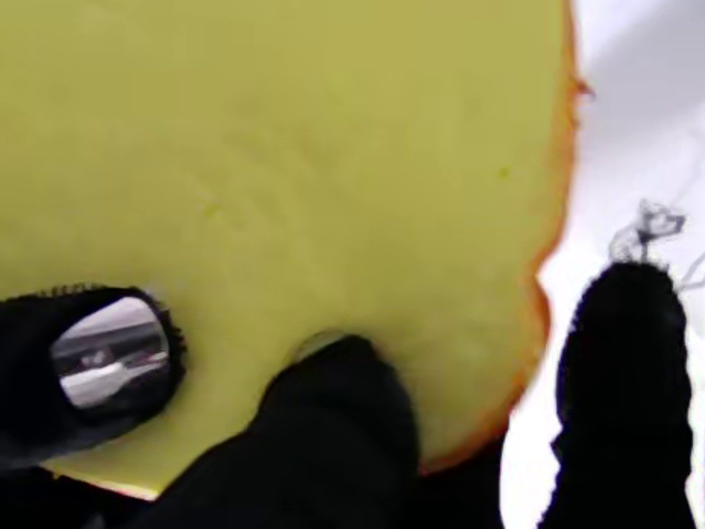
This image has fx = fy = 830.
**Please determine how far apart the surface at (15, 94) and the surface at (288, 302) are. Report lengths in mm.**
A string stretched from the surface at (15, 94) to the surface at (288, 302) would measure 52 mm.

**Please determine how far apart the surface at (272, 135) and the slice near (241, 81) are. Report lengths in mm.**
A string stretched from the surface at (272, 135) to the slice near (241, 81) would measure 9 mm.

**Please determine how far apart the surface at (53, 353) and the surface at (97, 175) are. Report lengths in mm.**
A string stretched from the surface at (53, 353) to the surface at (97, 175) would measure 31 mm.

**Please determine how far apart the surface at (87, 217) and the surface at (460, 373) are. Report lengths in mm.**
A string stretched from the surface at (87, 217) to the surface at (460, 373) would measure 61 mm.

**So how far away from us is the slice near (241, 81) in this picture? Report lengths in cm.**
From where the picture was taken, the slice near (241, 81) is about 12 cm away.

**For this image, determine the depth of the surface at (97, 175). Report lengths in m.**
The distance from the camera to the surface at (97, 175) is 0.13 m.

